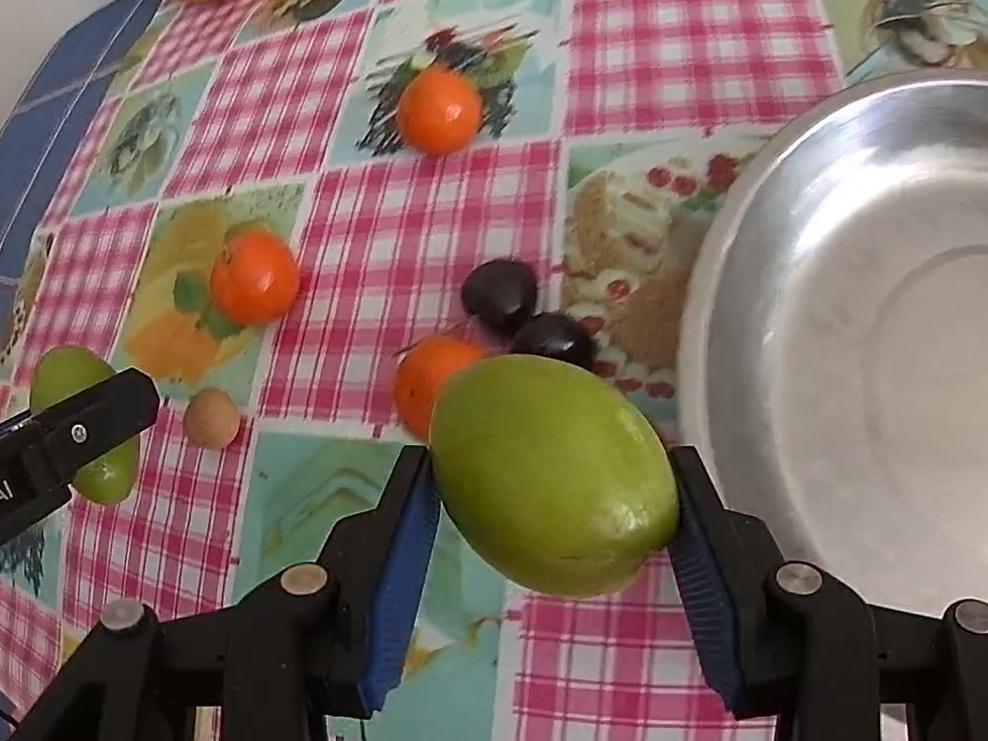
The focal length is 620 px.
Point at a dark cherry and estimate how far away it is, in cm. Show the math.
Position in the image: (498, 291)
Edges: (481, 322), (523, 263)
Apparent size = √((523 - 481)² + (322 - 263)²) = 72 px
True size ≈ 2.5 cm
Depth = focal length × true size / apparent size = 620 × 2.5 / 72 = 21.5 cm
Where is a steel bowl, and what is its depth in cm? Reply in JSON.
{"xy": [969, 355], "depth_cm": 17.4}
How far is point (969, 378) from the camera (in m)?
0.172
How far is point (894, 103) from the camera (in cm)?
19.0
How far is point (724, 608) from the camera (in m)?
0.072
